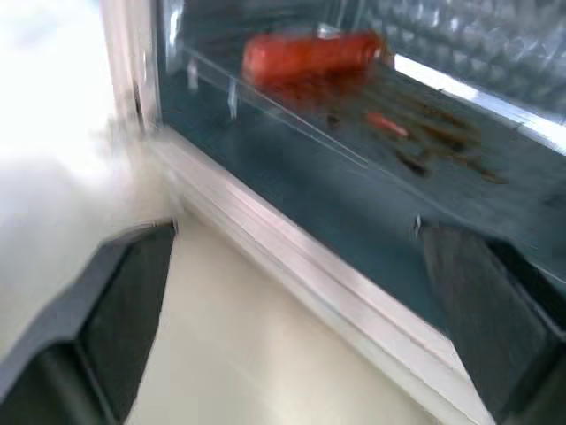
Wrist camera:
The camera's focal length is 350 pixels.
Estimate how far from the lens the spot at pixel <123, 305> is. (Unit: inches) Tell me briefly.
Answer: Its depth is about 2.7in.
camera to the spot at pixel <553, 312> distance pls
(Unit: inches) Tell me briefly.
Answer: Maybe 2.3in.
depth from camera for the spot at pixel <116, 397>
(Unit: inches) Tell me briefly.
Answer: Maybe 2.6in.
